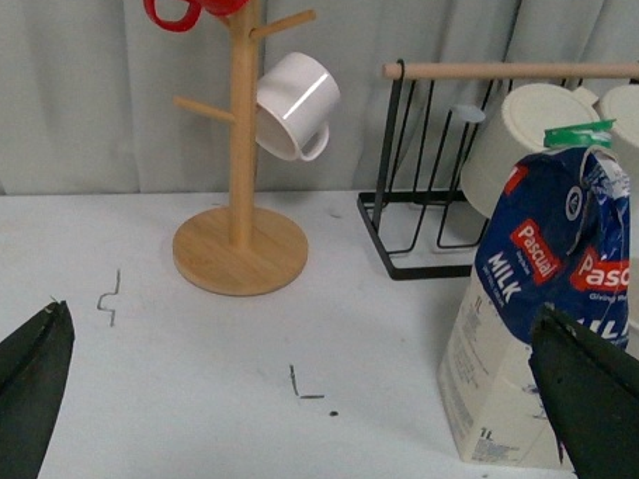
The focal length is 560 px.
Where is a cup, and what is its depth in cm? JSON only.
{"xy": [298, 96], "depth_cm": 45.8}
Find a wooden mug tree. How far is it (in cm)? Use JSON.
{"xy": [235, 250], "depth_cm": 50.8}
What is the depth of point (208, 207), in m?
0.594
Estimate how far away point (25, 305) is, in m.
0.465
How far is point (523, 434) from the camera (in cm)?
33.4
